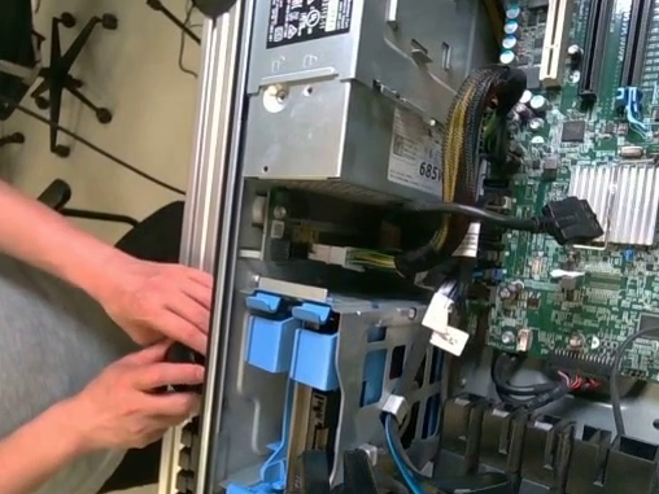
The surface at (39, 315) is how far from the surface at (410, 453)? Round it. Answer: ~0.50 m
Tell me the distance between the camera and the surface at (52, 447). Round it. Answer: ~0.45 m
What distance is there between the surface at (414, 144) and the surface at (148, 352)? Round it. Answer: ~0.33 m
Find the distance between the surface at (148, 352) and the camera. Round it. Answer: ~0.48 m
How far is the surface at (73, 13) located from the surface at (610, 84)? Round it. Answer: ~3.09 m
